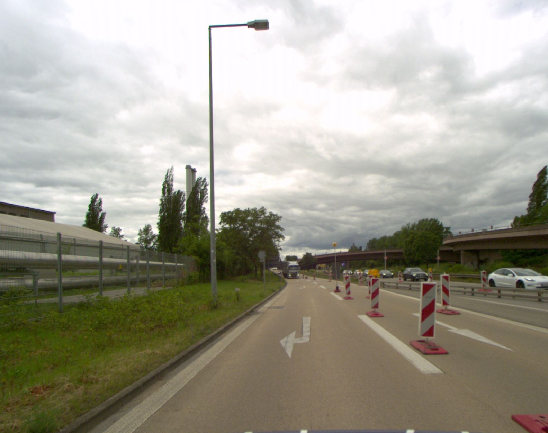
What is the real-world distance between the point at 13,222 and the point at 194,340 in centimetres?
4043

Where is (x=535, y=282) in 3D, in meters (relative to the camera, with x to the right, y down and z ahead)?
(15.63, 3.83, 17.00)

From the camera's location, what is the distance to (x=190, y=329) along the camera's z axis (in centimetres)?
855

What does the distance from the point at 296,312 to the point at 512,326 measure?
24.3 ft

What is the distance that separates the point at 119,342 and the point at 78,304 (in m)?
4.86

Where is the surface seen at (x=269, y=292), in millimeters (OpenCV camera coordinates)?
(-234, 5325, 21339)

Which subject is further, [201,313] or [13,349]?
[201,313]

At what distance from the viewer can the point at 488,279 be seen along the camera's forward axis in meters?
18.0

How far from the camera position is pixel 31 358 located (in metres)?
6.02

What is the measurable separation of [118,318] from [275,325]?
14.5 ft

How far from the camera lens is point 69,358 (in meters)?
5.61

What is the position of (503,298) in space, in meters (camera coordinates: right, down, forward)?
(11.54, 4.06, 14.32)

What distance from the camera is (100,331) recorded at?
8.14 m

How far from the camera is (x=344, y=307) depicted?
13193 millimetres

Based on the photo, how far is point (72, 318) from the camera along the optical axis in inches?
389

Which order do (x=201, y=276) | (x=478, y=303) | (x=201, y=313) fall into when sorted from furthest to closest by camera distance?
(x=201, y=276) > (x=478, y=303) > (x=201, y=313)

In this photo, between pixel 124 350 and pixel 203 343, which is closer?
pixel 124 350

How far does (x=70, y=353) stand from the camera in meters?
6.17

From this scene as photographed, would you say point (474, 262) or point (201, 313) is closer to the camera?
point (201, 313)

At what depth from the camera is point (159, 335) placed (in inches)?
317

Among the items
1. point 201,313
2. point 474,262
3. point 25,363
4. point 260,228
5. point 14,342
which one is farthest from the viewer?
point 474,262

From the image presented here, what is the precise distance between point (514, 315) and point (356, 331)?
592cm

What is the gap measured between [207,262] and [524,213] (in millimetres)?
77365
